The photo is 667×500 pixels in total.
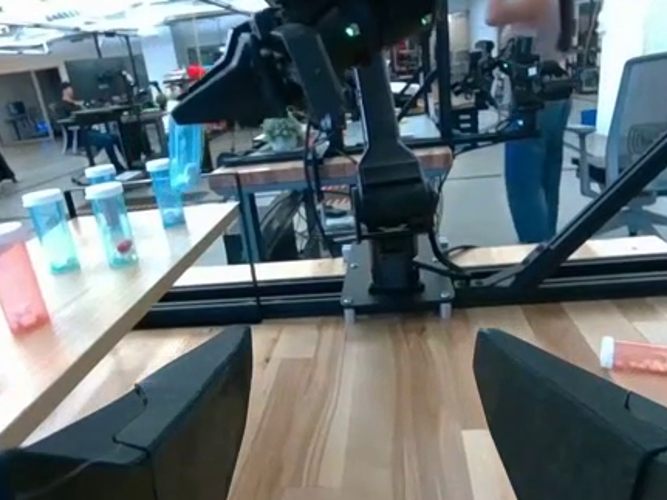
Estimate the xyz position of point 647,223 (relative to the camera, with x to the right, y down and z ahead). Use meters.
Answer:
(1.681, -0.140, 2.688)

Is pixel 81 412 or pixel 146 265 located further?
pixel 81 412

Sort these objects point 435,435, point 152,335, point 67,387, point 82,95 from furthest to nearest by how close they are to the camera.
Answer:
point 82,95 → point 152,335 → point 435,435 → point 67,387

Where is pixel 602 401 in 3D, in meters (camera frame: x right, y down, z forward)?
(0.039, 0.022, 0.072)

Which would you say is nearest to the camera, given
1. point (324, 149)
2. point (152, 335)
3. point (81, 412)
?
point (81, 412)

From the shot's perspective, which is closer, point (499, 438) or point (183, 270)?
point (499, 438)

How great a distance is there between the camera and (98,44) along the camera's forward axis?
407.8 cm

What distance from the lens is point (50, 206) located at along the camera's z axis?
375 mm

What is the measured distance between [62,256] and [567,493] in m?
0.40

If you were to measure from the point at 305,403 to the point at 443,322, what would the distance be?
0.19m

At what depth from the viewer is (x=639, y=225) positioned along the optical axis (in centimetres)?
270.6

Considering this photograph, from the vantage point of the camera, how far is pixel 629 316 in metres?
0.51

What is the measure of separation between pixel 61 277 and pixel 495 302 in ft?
1.41

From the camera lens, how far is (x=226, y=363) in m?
0.08

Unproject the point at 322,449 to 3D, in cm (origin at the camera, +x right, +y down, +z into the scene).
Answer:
(-0.8, 15.2, 37.6)

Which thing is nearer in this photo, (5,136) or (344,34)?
(344,34)

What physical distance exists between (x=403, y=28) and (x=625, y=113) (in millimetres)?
2473

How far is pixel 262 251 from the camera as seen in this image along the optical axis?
5.865 ft

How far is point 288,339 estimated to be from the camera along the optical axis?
1.787ft

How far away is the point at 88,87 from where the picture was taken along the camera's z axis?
412.2 centimetres

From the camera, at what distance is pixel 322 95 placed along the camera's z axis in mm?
318

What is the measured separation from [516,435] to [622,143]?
275.0 centimetres

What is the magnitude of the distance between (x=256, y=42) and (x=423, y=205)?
0.27m
